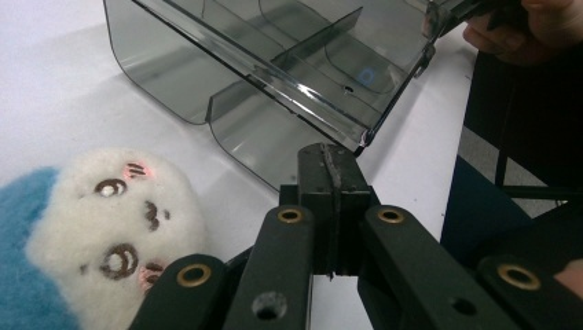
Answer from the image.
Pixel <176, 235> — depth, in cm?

8.0 centimetres

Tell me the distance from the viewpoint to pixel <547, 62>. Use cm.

30.6 centimetres

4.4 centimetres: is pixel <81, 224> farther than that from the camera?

yes

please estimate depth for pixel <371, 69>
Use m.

0.234 metres

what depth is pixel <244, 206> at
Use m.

0.128 metres

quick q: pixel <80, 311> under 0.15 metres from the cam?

yes

